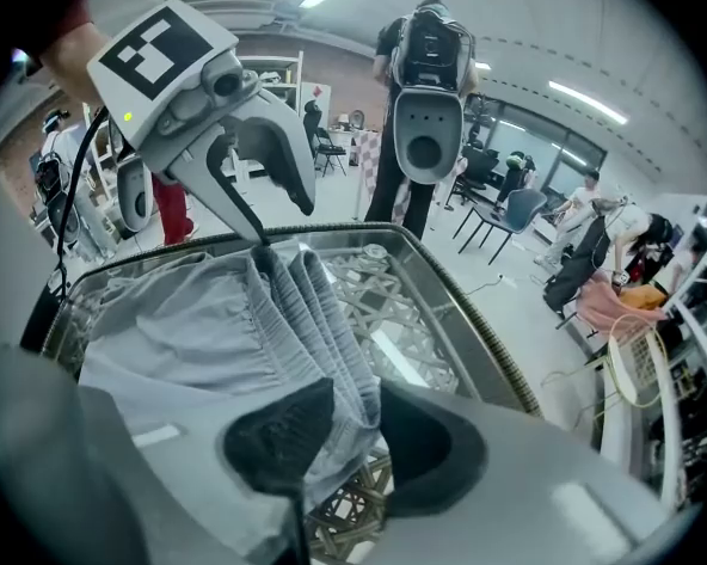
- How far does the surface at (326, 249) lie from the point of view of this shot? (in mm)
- 247 millimeters
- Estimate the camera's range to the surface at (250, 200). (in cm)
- 197.5 centimeters
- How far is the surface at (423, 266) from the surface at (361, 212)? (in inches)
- 64.3 inches
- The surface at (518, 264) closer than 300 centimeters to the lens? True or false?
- true
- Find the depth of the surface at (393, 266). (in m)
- 0.242 meters
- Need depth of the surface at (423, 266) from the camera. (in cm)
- 23.8 centimeters
